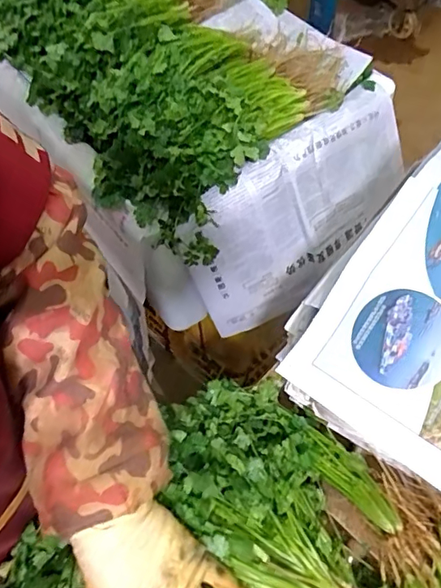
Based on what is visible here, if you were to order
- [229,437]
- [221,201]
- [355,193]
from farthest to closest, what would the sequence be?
1. [355,193]
2. [221,201]
3. [229,437]

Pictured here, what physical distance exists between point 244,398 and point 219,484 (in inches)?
4.08

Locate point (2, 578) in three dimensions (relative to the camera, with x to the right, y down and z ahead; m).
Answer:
(-0.216, 0.281, 0.502)

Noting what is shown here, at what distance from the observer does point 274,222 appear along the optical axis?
66.4 cm

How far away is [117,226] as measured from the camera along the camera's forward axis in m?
0.646

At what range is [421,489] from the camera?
0.471 meters

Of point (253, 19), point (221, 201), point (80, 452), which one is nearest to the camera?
point (80, 452)

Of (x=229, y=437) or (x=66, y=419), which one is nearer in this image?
(x=66, y=419)

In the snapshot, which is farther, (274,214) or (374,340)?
(274,214)

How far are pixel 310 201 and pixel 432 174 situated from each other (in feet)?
0.897

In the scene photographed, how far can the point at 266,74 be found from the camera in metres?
0.684

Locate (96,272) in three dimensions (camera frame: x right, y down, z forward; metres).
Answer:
(-0.097, -0.017, 0.396)

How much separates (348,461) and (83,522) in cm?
27.4

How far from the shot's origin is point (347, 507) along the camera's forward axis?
51.0 centimetres

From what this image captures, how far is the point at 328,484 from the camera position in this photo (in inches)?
20.15

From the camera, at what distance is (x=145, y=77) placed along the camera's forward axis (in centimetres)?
63.1

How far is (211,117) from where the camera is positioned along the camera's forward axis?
2.001 ft

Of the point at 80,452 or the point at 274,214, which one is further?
the point at 274,214

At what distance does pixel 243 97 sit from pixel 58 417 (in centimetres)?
43.5

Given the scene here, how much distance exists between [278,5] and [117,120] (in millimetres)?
385

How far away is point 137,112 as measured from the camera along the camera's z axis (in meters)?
0.610

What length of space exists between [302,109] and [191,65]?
0.159 metres

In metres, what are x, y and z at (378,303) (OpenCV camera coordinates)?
(0.122, 0.008, 0.380)
